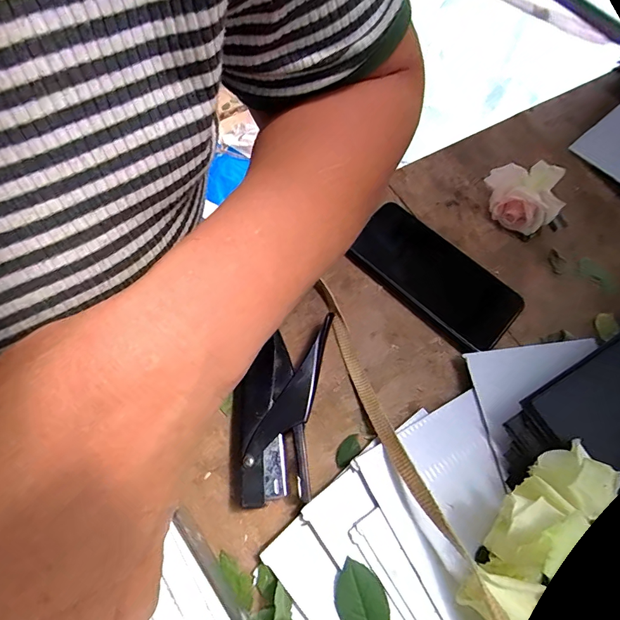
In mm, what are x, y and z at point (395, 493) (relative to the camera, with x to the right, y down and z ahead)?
(60, 130, 284)

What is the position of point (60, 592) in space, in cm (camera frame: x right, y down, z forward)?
(-6.9, 7.8, 11.1)

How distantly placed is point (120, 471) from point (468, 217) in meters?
0.380

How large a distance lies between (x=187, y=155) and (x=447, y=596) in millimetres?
297

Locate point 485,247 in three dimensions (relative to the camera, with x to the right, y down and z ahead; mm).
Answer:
(171, -61, 390)

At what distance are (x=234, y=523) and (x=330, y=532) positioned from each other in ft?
0.225

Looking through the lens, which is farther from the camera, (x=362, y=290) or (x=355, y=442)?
(x=362, y=290)

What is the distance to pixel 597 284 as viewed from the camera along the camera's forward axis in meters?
0.372

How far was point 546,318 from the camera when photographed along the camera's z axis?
0.360 m

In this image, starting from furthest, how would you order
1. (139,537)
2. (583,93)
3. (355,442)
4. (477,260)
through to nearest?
(583,93) → (477,260) → (355,442) → (139,537)

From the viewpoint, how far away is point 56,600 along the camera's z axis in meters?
0.110

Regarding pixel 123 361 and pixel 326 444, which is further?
pixel 326 444

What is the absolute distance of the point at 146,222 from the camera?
0.154m

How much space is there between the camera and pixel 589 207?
425 millimetres

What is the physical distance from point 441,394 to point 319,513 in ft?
0.441

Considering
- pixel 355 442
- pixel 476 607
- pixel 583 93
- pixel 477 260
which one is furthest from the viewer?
pixel 583 93

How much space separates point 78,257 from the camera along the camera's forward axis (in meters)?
0.141

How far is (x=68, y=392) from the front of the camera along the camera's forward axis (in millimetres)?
112

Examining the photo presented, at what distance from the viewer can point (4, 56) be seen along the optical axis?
105mm

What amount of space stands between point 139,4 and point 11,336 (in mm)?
116

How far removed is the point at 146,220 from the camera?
0.153 m

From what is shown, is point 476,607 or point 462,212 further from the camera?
point 462,212
